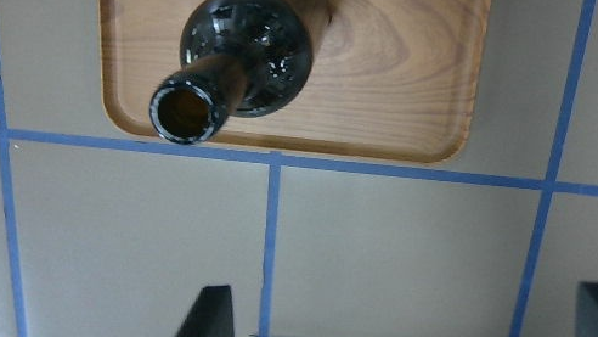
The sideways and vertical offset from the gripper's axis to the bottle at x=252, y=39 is 6.6 cm left and 7.1 cm up.
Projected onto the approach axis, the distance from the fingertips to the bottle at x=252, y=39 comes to 13.2 cm.
